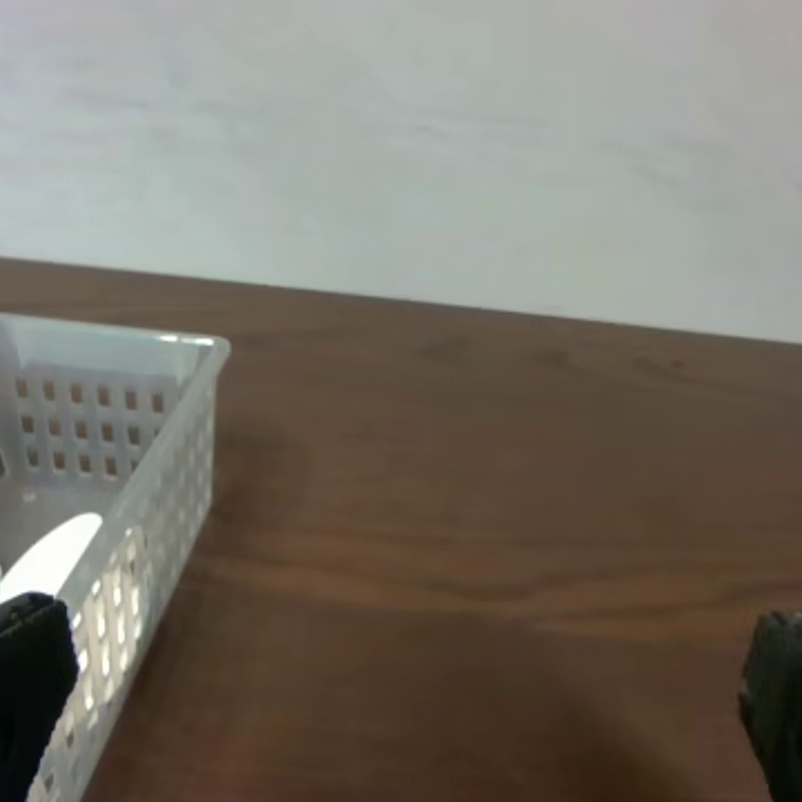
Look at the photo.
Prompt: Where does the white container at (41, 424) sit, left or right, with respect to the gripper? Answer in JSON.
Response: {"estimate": "left"}

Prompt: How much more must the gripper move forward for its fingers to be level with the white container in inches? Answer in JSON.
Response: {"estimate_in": 9.6}

